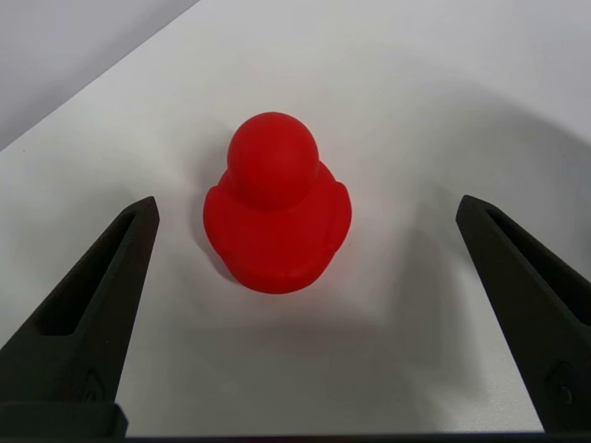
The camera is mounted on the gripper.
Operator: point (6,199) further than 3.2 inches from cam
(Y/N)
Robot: Y
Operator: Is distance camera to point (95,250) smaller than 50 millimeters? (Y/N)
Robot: N
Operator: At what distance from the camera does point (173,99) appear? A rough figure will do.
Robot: 17 centimeters
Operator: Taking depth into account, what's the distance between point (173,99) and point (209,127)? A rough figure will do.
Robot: 2 centimeters
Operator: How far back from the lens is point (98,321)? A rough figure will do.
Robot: 8 centimeters
